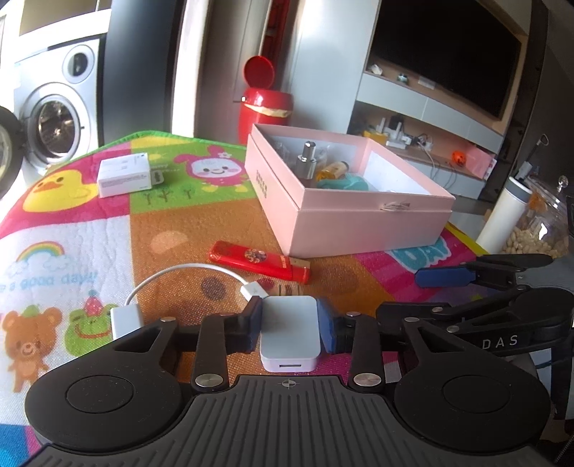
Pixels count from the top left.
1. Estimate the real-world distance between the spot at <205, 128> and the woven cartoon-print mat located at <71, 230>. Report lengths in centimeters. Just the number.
124.1
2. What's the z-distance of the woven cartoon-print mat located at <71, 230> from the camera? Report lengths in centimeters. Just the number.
20.1
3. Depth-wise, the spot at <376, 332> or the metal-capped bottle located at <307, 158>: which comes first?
spot at <376, 332>
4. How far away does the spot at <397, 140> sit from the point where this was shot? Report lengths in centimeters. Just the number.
204.9
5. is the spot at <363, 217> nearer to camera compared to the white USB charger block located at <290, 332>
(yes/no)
No
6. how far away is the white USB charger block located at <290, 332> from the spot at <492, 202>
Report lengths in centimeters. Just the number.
332.5
